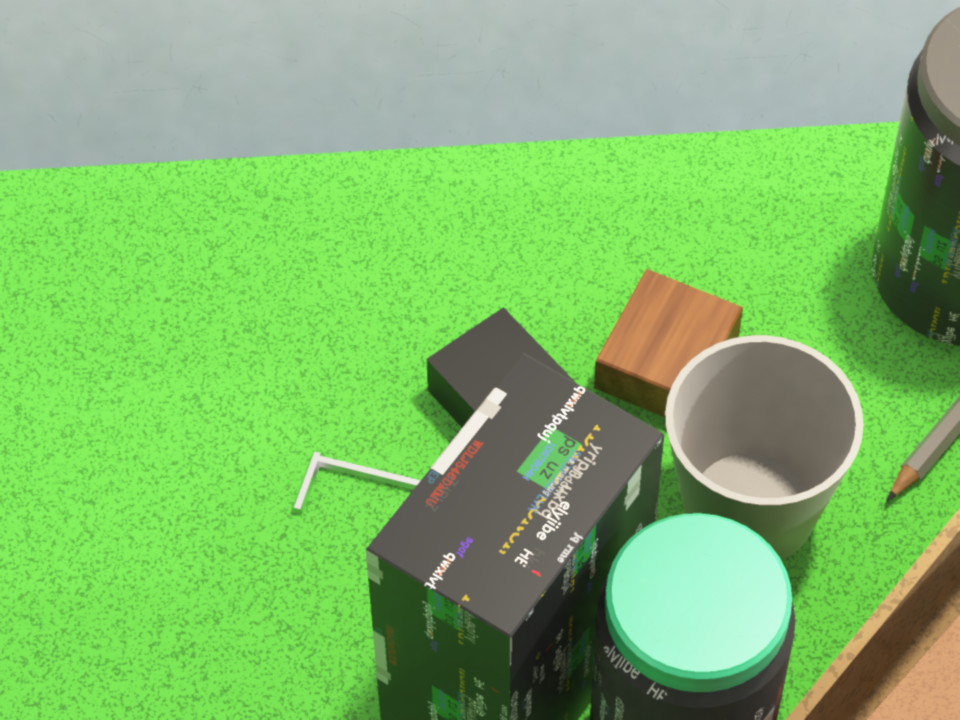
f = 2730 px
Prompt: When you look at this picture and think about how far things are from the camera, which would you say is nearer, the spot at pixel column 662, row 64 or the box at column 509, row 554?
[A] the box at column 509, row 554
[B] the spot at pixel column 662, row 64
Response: A

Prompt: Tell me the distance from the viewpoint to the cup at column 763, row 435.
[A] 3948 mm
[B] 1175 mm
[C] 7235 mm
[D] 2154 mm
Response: B

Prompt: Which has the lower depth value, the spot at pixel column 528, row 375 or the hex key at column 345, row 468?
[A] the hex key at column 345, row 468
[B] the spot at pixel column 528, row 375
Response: B

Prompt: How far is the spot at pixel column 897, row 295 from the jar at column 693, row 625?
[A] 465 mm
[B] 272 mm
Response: B

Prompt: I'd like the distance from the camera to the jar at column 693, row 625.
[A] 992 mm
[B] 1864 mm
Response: A

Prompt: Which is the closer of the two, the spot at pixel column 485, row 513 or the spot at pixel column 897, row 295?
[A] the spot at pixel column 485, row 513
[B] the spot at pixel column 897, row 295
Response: A

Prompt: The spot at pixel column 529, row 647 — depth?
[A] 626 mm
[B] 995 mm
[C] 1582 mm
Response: B

